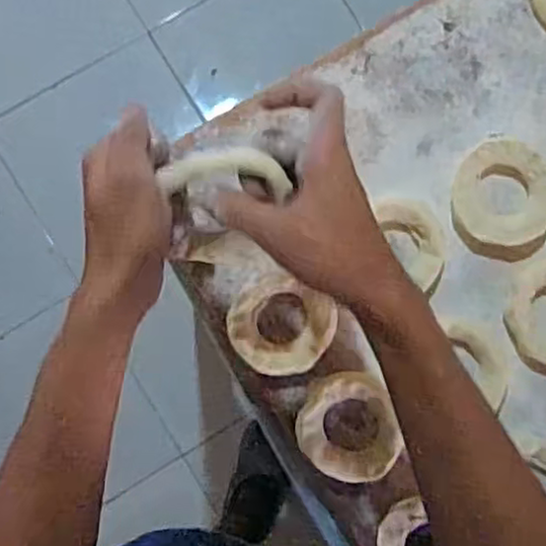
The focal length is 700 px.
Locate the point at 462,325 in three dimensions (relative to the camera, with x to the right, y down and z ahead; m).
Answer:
(0.147, 0.041, 0.537)

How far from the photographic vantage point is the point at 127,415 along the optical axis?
139.9 cm

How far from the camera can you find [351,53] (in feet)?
1.808

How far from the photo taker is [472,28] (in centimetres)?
55.7

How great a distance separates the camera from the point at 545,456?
0.524 m

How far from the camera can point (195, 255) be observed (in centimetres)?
46.9

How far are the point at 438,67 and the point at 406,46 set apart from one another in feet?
0.100

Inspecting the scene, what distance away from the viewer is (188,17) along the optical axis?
1.525 m

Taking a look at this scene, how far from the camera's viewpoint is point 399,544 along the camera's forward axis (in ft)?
1.707

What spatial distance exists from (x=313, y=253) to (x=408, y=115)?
0.213 meters

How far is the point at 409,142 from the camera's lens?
1.806 feet

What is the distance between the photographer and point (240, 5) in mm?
1540

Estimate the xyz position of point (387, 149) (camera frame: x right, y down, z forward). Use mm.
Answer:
(90, -96, 548)

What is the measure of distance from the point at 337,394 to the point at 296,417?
3.5cm

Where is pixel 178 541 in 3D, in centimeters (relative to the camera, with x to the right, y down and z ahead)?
(-9.1, 26.1, 67.6)
